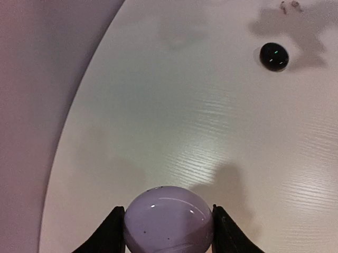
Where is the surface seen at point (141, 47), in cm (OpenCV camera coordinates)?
(-4.8, -13.9, 30.3)

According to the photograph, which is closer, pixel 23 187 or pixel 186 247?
pixel 186 247

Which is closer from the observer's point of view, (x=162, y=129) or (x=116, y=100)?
(x=162, y=129)

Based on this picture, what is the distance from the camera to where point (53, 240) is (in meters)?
0.243

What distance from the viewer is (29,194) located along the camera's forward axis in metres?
0.251

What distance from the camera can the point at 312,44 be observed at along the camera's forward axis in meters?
0.232

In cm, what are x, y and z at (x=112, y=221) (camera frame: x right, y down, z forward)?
(-2.7, 4.8, 7.6)

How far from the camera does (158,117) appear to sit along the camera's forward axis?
259 mm

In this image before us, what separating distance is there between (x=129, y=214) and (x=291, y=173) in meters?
0.220

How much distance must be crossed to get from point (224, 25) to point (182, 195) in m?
0.303

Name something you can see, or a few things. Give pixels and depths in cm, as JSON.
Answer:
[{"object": "round lavender case", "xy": [169, 218], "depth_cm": 7.4}]

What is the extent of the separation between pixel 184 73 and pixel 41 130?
0.268 m

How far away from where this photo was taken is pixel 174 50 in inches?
11.22

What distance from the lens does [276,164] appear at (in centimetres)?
20.4

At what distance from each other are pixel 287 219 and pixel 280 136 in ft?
0.379

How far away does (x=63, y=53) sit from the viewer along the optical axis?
27.6cm

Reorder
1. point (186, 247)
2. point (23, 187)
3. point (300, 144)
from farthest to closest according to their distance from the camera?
point (23, 187)
point (300, 144)
point (186, 247)

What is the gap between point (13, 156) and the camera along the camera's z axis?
214 mm
